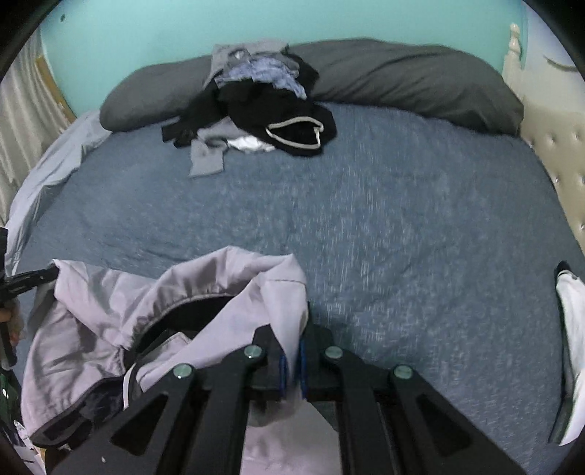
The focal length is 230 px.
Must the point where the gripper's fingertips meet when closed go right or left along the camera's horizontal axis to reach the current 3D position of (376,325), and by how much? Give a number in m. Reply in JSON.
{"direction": "right", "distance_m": 0.108}

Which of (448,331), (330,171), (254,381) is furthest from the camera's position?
(330,171)

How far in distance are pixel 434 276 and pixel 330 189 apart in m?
0.23

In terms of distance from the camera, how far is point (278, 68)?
1.501 ft

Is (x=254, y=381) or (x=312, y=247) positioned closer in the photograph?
(x=254, y=381)

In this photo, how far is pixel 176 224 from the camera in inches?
15.11

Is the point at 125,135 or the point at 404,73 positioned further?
the point at 125,135

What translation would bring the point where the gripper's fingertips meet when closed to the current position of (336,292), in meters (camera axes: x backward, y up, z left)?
(-0.163, -0.019, -0.060)

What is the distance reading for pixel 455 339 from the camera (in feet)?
0.76

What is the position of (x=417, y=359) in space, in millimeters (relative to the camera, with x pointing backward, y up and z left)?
(-229, -139, -162)

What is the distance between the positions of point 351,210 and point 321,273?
0.13 m

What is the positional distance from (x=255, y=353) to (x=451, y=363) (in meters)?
0.29

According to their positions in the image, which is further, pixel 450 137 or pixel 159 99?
pixel 159 99

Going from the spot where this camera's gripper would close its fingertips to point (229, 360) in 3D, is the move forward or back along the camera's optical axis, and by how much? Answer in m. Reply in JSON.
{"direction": "back", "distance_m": 0.053}

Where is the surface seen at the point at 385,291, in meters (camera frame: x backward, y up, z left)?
(-0.285, -0.055, -0.129)

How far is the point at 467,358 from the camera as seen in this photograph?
0.696 feet

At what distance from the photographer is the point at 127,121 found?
2.140 ft

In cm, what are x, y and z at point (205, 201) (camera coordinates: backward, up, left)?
(-40.8, 9.6, 16.7)

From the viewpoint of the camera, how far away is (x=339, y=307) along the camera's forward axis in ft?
0.92

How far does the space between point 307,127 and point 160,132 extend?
560 millimetres

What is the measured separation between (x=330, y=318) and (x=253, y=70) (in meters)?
0.60

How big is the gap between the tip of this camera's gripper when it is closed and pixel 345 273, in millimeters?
192

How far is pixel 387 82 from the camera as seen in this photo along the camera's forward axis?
47.7cm

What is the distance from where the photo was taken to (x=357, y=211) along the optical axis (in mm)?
362

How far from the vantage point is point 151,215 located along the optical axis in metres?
0.41

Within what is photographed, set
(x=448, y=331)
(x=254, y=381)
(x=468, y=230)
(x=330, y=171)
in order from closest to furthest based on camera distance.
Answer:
1. (x=254, y=381)
2. (x=448, y=331)
3. (x=468, y=230)
4. (x=330, y=171)

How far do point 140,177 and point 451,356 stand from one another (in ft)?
2.55
